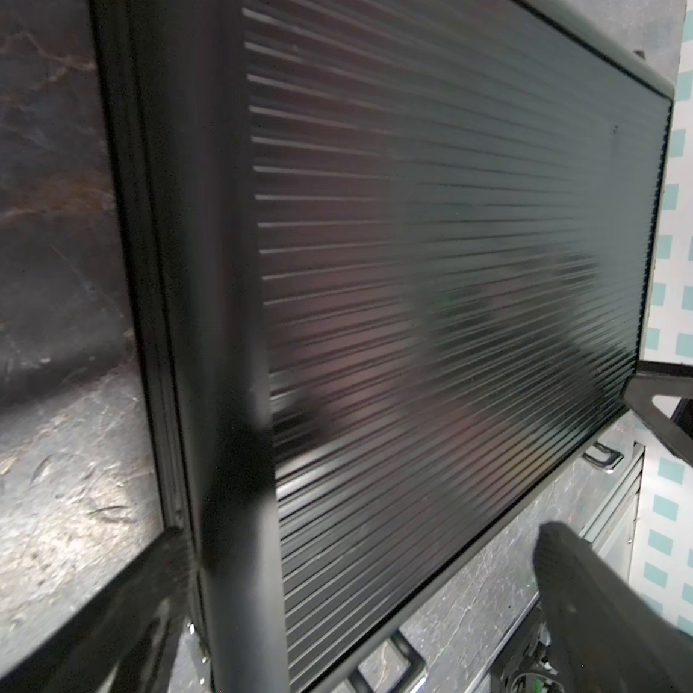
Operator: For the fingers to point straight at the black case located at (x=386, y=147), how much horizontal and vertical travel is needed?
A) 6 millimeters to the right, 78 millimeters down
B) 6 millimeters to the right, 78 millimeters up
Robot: B) 6 millimeters to the right, 78 millimeters up
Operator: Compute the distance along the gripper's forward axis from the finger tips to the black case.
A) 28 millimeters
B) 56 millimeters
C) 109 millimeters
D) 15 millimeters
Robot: B) 56 millimeters
